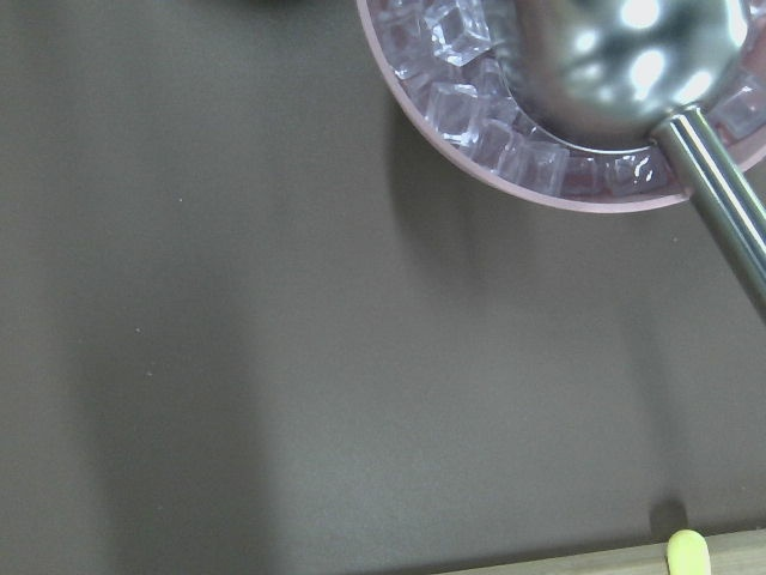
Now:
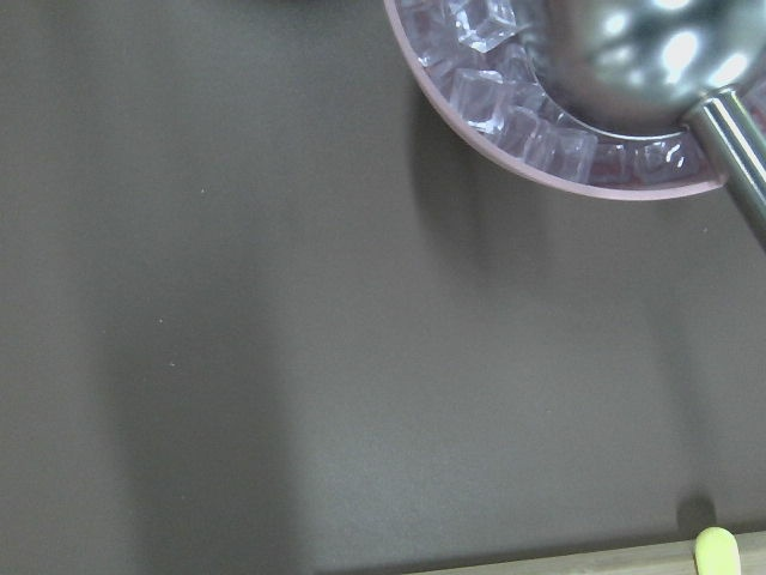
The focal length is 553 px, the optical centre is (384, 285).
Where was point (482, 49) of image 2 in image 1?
[458, 63]
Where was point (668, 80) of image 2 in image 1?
[636, 97]
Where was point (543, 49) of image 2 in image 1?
[517, 65]
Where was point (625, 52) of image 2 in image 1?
[594, 69]
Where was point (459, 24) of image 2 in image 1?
[434, 38]
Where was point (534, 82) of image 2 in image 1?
[508, 96]
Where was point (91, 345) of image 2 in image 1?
[67, 355]
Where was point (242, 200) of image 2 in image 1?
[221, 209]
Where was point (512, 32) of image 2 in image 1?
[487, 47]
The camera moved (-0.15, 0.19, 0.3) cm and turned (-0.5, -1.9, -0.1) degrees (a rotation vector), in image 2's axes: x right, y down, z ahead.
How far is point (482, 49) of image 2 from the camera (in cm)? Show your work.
In image 1: (458, 63)
Lens distortion: small
Without the rotation = (458, 63) rotated by (0.5, 1.9, 0.1) degrees = (477, 56)
Disparity in y = 56 - 49 = 7 px, too small to triangulate
Depth ≈ 24.4 cm
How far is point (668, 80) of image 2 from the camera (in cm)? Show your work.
In image 1: (636, 97)
Lens distortion: small
Without the rotation = (636, 97) rotated by (0.5, 1.9, 0.1) degrees = (660, 89)
Disparity in y = 89 - 80 = 9 px, too small to triangulate
Depth ≈ 20.3 cm
